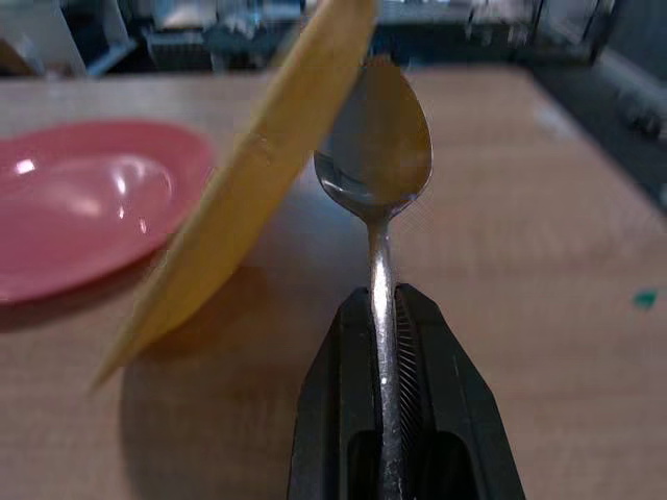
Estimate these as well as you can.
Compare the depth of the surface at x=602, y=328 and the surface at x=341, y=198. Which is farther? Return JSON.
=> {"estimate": "surface at x=602, y=328"}
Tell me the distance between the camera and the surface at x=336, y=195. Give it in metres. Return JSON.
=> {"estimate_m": 0.133}
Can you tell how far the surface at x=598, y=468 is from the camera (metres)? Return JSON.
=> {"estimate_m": 0.147}
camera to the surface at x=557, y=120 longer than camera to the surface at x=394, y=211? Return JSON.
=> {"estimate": true}
